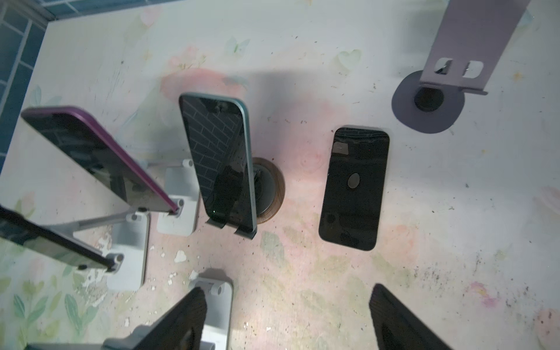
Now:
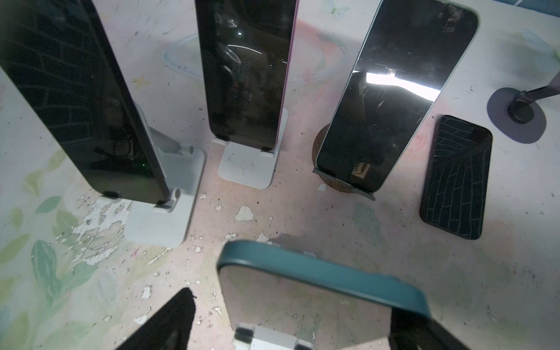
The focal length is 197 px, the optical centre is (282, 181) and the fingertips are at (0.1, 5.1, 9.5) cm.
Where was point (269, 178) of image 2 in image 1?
[192, 225]
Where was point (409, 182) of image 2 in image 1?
[310, 203]
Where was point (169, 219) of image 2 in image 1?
[130, 269]
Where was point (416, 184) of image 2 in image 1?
[316, 204]
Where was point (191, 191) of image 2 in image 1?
[141, 246]
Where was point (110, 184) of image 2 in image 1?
[80, 261]
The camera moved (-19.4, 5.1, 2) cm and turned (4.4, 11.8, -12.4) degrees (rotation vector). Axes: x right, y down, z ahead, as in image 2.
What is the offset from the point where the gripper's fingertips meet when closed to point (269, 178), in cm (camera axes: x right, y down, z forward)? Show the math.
Match in image 1: (192, 225)
Lens distortion: small
Without the rotation = (192, 225) rotated by (-4.4, -11.8, 12.4) degrees = (124, 220)
Disparity in x = 124 − 269 = -145 px
Pixels from centre = 124 − 282 = -158 px
Depth = (focal length × move right − pixels from centre × move ahead) / disparity = (197 × (-19.4) − (-158) × 2) / (-145) = (-3821.8 − (-316)) / (-145) = -3505.8 / (-145) = 24.2 cm
Right of the camera = (x − centre x) × depth / focal length = (269 − 282) × 24.2 / 197 = -1.6 cm
Down from the camera = (y − centre y) × depth / focal length = (178 − 181) × 24.2 / 197 = -0.4 cm
Offset = (right, down, depth) − fingertips = (-1.6, -0.4, 24.2) − (0.1, 5.1, 9.5) = (-1.7, -5.5, 14.7) cm
Would closing now pinch that exact spot? no
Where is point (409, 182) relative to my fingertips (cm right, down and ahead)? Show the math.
Match in image 1: (310, 203)
Lens distortion: small
Without the rotation = (310, 203) rotated by (-4.4, -11.8, 12.4) degrees = (263, 219)
Disparity in x = 263 − 409 = -146 px
Pixels from centre = 263 − 282 = -19 px
Depth = (focal length × move right − pixels from centre × move ahead) / disparity = (197 × (-19.4) − (-19) × 2) / (-146) = (-3821.8 − (-38)) / (-146) = -3783.8 / (-146) = 25.9 cm
Right of the camera = (x − centre x) × depth / focal length = (409 − 282) × 25.9 / 197 = 16.7 cm
Down from the camera = (y − centre y) × depth / focal length = (182 − 181) × 25.9 / 197 = 0.1 cm
Offset = (right, down, depth) − fingertips = (16.7, 0.1, 25.9) − (0.1, 5.1, 9.5) = (16.6, -5.0, 16.4) cm
Would closing now pinch that exact spot? no
